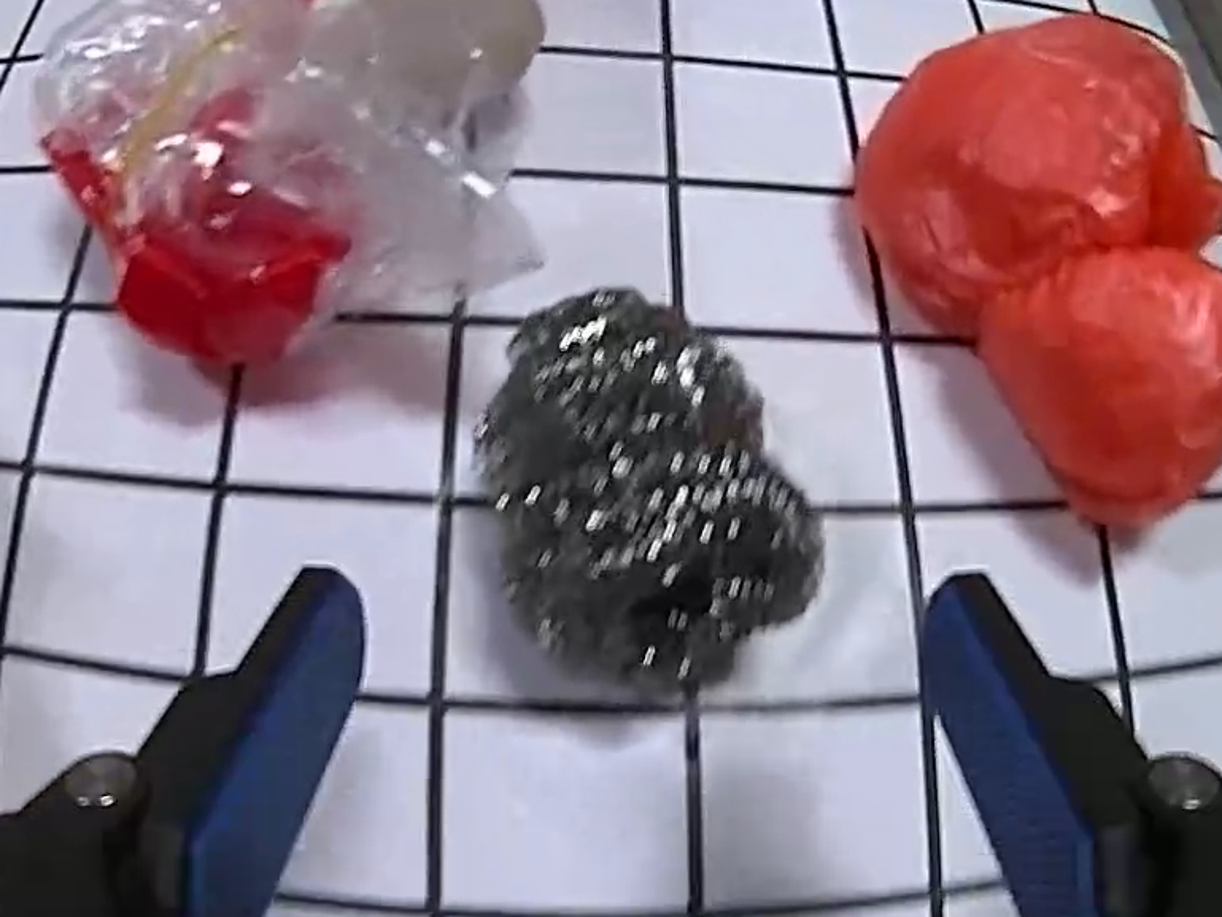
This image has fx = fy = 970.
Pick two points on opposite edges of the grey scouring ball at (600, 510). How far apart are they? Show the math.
True span ≈ 4.6 cm
Edges: (500, 559), (766, 430)
Apparent span = sqrt((766 - 500)^2 + (559 - 430)^2) = 296 px
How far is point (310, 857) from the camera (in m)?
0.14
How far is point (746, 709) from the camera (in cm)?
16.4
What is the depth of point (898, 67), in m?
0.24
